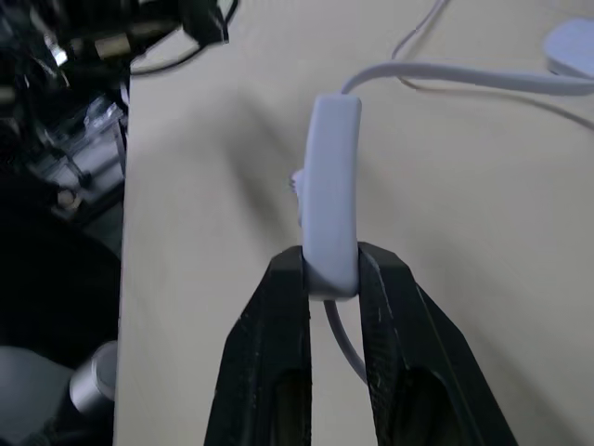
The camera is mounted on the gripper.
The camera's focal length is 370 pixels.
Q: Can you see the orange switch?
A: No
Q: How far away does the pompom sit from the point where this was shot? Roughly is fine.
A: Not in this picture
